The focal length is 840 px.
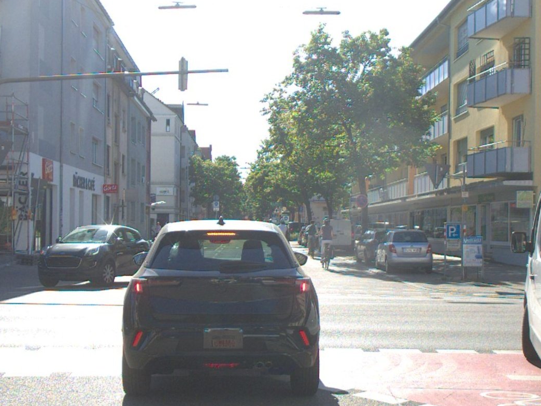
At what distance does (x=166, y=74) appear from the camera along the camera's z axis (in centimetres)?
2363

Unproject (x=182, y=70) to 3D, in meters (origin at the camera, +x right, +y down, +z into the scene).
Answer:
(-2.49, -3.58, 23.76)

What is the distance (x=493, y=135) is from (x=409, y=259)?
9998mm

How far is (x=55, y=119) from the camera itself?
34.3 meters

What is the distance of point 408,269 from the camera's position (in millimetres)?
30992

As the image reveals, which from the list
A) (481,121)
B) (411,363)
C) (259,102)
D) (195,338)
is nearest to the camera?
(195,338)

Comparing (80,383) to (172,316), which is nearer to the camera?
(172,316)

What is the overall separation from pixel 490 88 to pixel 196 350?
28.2 meters

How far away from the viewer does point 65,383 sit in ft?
26.4

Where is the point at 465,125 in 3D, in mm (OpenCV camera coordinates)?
(9455, -3590, 40949)

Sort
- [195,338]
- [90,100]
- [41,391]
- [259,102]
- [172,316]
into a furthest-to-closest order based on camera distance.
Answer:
[259,102]
[90,100]
[41,391]
[172,316]
[195,338]

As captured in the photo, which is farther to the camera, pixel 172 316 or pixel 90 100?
pixel 90 100

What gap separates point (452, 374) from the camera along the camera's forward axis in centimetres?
878

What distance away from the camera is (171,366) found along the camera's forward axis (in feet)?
23.3

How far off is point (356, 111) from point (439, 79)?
11667 millimetres

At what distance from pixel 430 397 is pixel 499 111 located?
29434 mm

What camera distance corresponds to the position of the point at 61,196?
1389 inches

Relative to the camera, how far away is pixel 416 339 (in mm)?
11140

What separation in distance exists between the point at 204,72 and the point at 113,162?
90.7 feet

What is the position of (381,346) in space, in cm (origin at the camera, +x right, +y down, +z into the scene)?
(140, 172, 1052)

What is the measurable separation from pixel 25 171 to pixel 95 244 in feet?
34.0

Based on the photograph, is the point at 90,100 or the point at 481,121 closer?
the point at 481,121

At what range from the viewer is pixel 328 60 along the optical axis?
3959 centimetres
